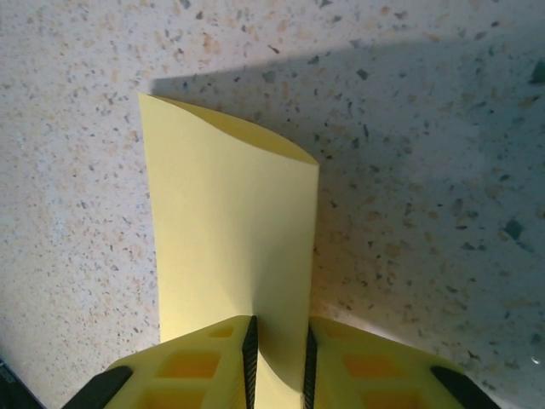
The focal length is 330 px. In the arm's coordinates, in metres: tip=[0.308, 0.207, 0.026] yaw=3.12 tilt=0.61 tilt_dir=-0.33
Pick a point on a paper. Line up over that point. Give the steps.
Paper: at (233, 187)
Spot straight below the gripper: (278, 331)
Gap right in the image ≈ -0.019 m
Gap up in the image ≈ 0.038 m
Image right, in the arm's axes = (cos(yaw), sin(yaw)) = (cos(3.12), sin(3.12)) = (-1.000, 0.022)
Image up, in the arm's axes = (-sin(yaw), cos(yaw)) = (-0.022, -1.000)
Move = gap right × image right + gap up × image up = -0.019 × (-1.000, 0.022) + 0.038 × (-0.022, -1.000) = (0.018, -0.038) m
New position = tip + move = (0.308, 0.207) + (0.018, -0.038) = (0.326, 0.169) m
Length of the move = √(0.018² + (-0.038)²) = 0.042 m
Lined up to begin with (within 0.02 m)? 0.042 ≥ 0.02, so no
